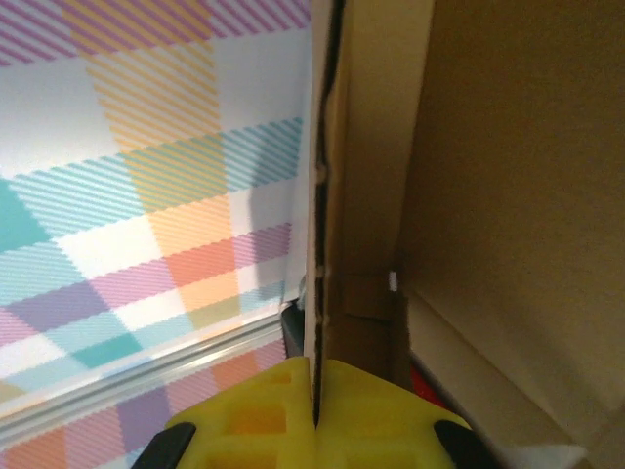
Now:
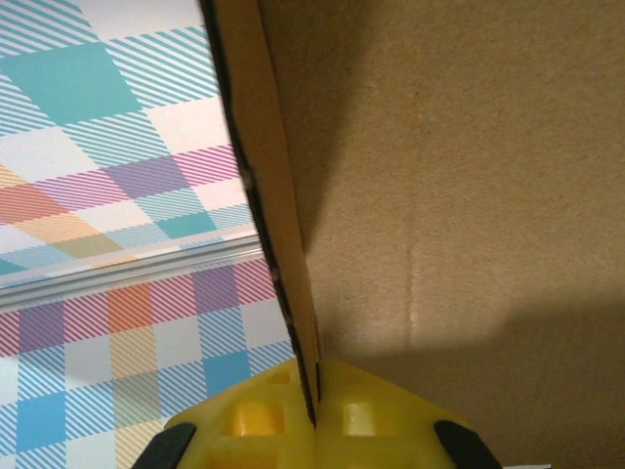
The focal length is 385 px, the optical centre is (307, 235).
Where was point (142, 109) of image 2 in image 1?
[51, 239]
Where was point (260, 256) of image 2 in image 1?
[194, 370]
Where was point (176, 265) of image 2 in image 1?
[97, 398]
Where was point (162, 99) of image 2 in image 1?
[75, 226]
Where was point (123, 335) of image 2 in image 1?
out of view
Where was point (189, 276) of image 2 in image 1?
[114, 407]
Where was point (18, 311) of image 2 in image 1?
out of view
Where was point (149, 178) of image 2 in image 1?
[62, 307]
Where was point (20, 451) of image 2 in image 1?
out of view
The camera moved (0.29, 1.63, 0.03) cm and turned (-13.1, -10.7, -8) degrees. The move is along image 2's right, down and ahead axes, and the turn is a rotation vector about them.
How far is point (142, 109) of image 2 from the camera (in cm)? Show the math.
In image 1: (51, 239)
Lens distortion: small
Corrected for the turn = (51, 239) rotated by (13.1, 10.7, 8) degrees = (146, 125)
Parallax in y = 125 - 109 = 16 px
Pixels from centre = 125 - 235 = -110 px
Depth = (focal length * move down - pixels from centre * move ahead) / parallax = (385 * 1.63 - (-110) * 0.03) / 16 = (627.55 - (-3.3)) / 16 = 630.85 / 16 = 39.4 cm
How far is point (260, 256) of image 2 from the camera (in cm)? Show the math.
In image 1: (194, 370)
Lens distortion: small
Corrected for the turn = (194, 370) rotated by (13.1, 10.7, 8) degrees = (262, 263)
Parallax in y = 263 - 256 = 7 px, too small to triangulate
Depth ~ 80.0 cm
